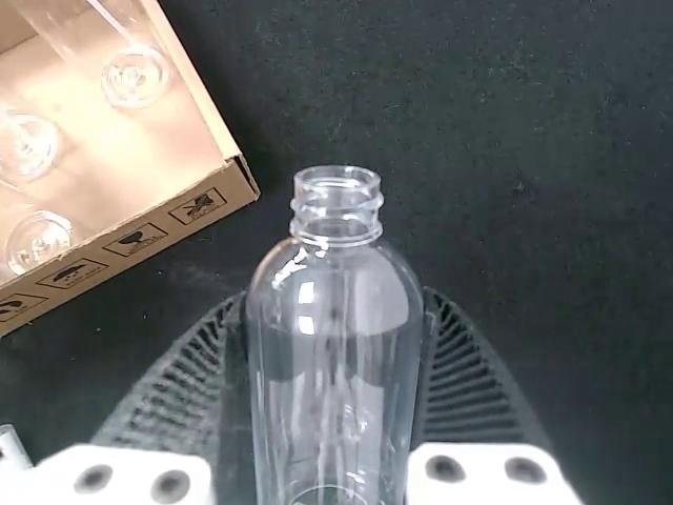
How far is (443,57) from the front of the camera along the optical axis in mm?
253

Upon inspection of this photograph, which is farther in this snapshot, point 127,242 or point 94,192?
point 94,192

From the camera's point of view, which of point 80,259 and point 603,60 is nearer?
point 80,259

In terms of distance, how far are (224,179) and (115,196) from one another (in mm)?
81

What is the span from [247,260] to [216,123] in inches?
2.78

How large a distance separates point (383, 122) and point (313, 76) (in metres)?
0.046

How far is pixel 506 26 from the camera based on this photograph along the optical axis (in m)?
0.254

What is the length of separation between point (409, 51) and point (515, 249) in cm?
11.9

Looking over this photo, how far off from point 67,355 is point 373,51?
220 millimetres

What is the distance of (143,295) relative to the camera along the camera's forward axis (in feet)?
0.781

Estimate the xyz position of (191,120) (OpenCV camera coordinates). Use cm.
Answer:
(-7.4, -6.8, 25.7)

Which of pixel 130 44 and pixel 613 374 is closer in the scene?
pixel 613 374

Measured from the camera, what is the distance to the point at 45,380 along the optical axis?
9.17 inches

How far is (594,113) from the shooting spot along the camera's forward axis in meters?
0.239

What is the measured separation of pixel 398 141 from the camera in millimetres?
245

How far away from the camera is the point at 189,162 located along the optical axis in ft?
0.823

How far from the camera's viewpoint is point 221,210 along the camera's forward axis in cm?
23.4

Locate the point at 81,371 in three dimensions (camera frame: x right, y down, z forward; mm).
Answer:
(-120, 60, 232)

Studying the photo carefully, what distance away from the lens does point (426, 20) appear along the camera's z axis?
0.258 meters

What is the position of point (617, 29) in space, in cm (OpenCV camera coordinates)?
(15.0, -11.3, 24.8)

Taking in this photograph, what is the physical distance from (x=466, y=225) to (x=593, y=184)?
6.4 cm
